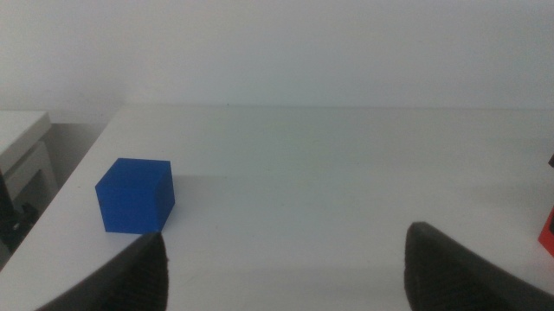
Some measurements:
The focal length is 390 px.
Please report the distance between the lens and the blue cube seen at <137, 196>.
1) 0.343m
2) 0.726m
1)
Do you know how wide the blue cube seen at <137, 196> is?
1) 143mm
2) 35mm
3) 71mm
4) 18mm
3)
